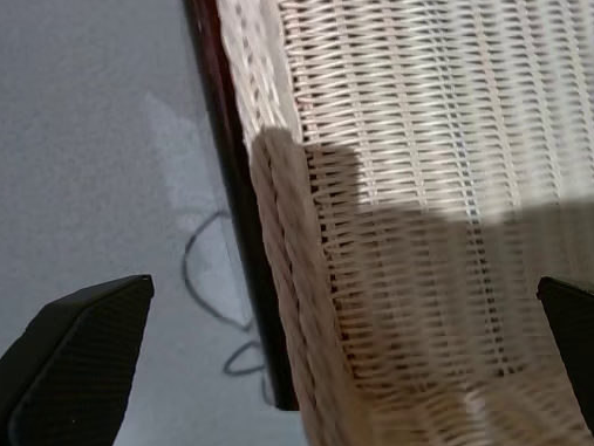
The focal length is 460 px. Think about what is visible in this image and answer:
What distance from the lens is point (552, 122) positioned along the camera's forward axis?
0.841 feet

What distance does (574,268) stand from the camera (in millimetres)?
253

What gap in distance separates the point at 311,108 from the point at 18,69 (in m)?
0.55

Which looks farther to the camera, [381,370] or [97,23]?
[97,23]

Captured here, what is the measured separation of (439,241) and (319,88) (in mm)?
104

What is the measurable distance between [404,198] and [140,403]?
0.50 m

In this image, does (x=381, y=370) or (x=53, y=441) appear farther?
(x=381, y=370)

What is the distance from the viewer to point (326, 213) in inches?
9.61

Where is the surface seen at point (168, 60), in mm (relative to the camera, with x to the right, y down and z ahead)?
(-167, -211, 604)

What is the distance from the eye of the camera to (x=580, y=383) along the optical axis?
3.62 inches

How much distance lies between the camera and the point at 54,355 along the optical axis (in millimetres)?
72

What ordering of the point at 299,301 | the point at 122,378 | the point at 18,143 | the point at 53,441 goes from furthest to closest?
1. the point at 18,143
2. the point at 299,301
3. the point at 122,378
4. the point at 53,441

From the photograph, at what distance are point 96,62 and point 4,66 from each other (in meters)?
0.13

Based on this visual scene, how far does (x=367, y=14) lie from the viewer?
0.813ft

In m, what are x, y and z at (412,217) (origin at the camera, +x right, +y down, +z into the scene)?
(0.062, -0.003, 0.246)

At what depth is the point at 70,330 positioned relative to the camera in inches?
3.05

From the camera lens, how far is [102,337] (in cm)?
8.7

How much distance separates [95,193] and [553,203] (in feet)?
1.75

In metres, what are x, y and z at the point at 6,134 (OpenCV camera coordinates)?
(-0.386, -0.119, 0.610)

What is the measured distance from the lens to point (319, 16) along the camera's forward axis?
9.68 inches

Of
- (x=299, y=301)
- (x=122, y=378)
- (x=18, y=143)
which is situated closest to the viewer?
(x=122, y=378)

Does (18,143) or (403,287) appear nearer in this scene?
(403,287)
